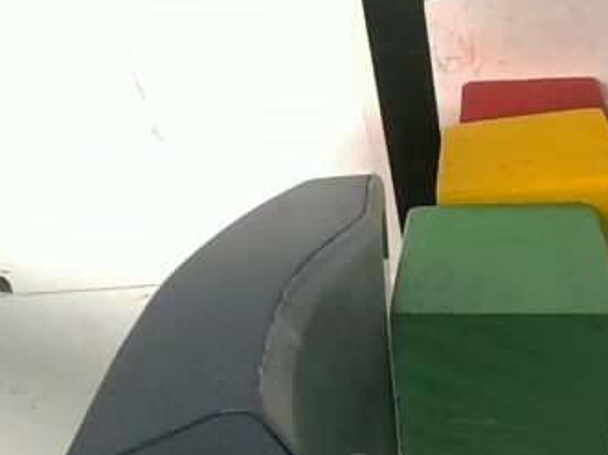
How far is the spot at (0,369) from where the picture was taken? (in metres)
Roughly 0.325 metres from the viewpoint.
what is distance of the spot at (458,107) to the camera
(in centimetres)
The spot at (458,107) sits about 22.3 centimetres away.
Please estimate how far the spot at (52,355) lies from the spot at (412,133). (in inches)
I get 7.2 inches.
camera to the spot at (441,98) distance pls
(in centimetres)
22.3 centimetres from the camera.
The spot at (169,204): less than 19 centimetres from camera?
No
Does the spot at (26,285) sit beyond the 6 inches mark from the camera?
Yes
